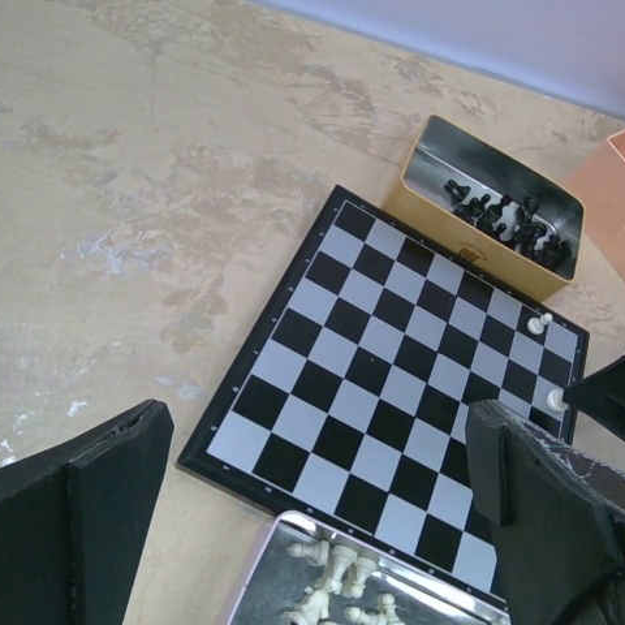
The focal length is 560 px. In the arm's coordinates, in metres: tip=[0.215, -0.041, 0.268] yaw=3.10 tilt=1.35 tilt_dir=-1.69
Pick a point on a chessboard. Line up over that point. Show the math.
Chessboard: at (389, 339)
Where the gripper would land: (204, 536)
Gap right in the picture ≈ 0.126 m
Gap up in the picture ≈ 0.155 m
Picture right, in the arm's axes = (cos(yaw), sin(yaw)) = (cos(3.10), sin(3.10)) = (-0.999, 0.042)
Picture up, in the arm's axes = (-sin(yaw), cos(yaw)) = (-0.042, -0.999)
Move = gap right × picture right + gap up × picture up = 0.126 × (-0.999, 0.042) + 0.155 × (-0.042, -0.999) = (-0.132, -0.150) m
New position = tip + move = (0.215, -0.041) + (-0.132, -0.150) = (0.083, -0.191) m
Length of the move = √((-0.132)² + (-0.150)²) = 0.200 m
Lined up already (within 0.02 m)? 0.200 ≥ 0.02, so no
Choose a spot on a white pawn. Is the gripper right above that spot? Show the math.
White pawn: at (535, 326)
Where the gripper would land: (204, 536)
Gap right in the picture ≈ 0.270 m
Gap up in the picture ≈ 0.191 m
Picture right, in the arm's axes = (cos(yaw), sin(yaw)) = (cos(3.10), sin(3.10)) = (-0.999, 0.042)
Picture up, in the arm's axes = (-sin(yaw), cos(yaw)) = (-0.042, -0.999)
Move = gap right × picture right + gap up × picture up = 0.270 × (-0.999, 0.042) + 0.191 × (-0.042, -0.999) = (-0.278, -0.179) m
New position = tip + move = (0.215, -0.041) + (-0.278, -0.179) = (-0.063, -0.220) m
Length of the move = √((-0.278)² + (-0.179)²) = 0.331 m
Lined up (within 0.02 m)? 0.331 ≥ 0.02, so no
